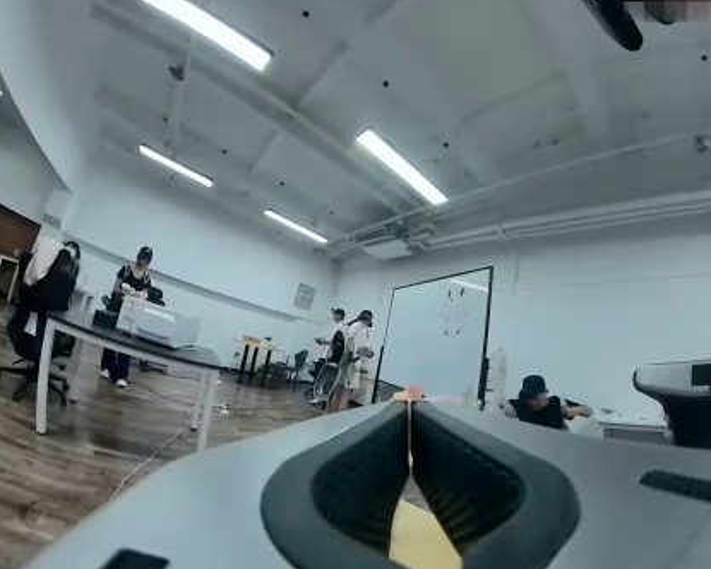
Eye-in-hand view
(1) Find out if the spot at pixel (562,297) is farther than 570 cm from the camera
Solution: nope
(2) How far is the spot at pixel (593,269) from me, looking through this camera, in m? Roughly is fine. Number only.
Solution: 2.26
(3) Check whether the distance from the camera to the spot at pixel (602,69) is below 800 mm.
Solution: nope
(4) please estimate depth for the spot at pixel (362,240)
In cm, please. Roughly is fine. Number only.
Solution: 493
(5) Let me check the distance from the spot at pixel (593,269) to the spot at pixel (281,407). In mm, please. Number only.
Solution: 4643
